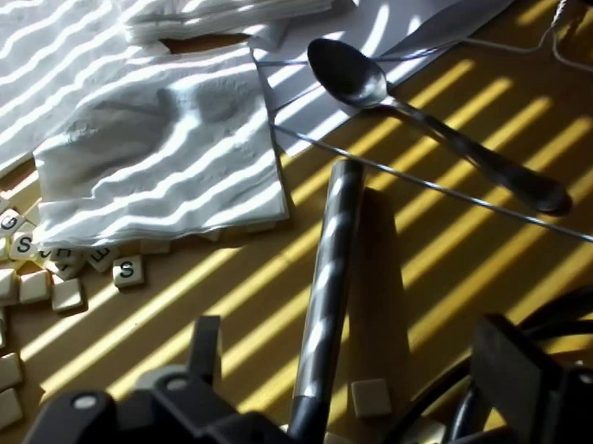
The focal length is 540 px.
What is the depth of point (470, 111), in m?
0.354
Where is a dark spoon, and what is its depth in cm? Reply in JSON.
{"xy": [350, 74], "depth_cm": 37.0}
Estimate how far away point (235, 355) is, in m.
0.306
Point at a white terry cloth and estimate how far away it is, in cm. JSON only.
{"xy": [159, 168], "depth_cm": 36.4}
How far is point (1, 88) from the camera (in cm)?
41.8
